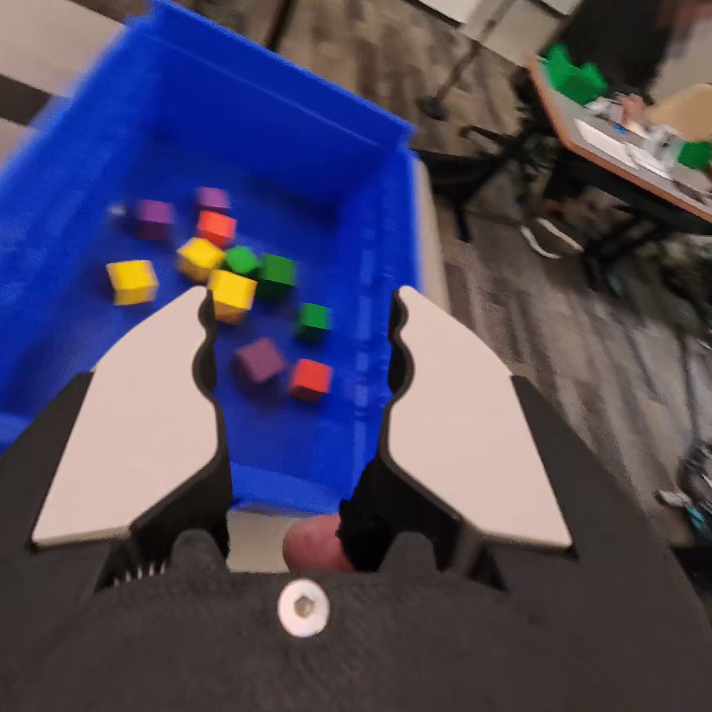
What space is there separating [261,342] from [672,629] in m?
0.23

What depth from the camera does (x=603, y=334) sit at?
2.62 metres

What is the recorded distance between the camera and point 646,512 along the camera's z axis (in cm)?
208.5

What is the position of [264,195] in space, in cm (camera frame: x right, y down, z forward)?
(-8.8, -14.9, 35.9)

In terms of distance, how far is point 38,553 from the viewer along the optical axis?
0.06 metres

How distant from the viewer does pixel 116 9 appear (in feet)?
5.72

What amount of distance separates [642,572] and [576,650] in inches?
0.76

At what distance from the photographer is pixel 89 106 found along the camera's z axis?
197mm

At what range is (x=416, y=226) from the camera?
11.02 inches

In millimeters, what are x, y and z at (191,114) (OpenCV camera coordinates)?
(-140, -203, 311)

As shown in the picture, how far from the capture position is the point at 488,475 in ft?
0.25

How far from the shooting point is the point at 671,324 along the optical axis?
10.246 feet

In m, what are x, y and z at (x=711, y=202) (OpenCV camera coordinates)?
(1.696, -0.781, 2.226)

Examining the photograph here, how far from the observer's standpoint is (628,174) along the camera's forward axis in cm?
187.0

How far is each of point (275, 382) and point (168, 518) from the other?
225mm

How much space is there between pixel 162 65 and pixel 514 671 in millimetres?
381
